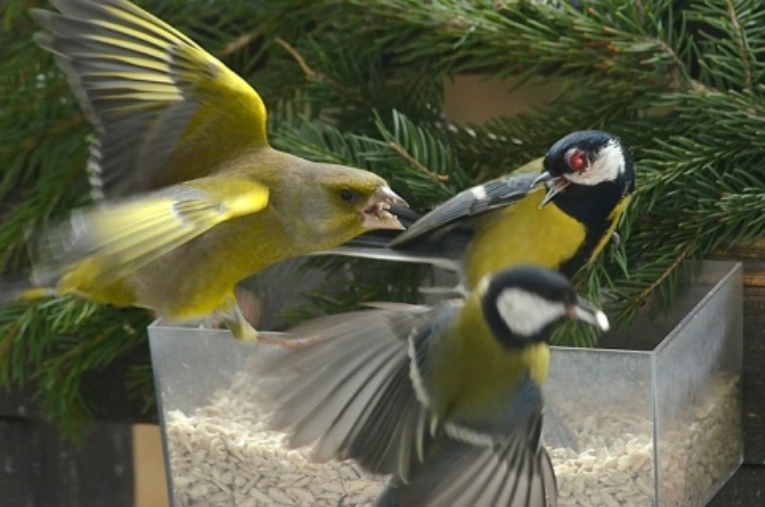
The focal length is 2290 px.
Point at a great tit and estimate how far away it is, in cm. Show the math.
Position in the image: (521, 214)
Edge pixels: (330, 252), (633, 179)
Size in the image = sqrt((633 - 330)^2 + (252 - 179)^2) = 312 px
True size ≈ 10.5 cm
Distance = focal length * true size / size in the image = 2290 * 10.5 / 312 = 77.1 cm
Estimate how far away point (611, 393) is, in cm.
77.3
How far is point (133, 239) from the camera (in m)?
0.642
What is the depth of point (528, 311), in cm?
66.6
